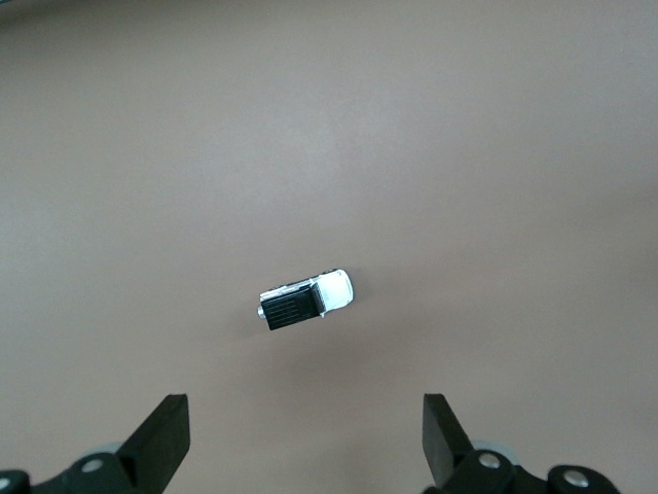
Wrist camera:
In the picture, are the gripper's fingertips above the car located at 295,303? no
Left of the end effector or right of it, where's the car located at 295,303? left
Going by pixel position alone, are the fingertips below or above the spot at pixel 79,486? above
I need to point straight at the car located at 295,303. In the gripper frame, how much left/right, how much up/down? left by 0.038 m; down by 0.037 m
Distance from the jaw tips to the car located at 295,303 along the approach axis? 0.358 m
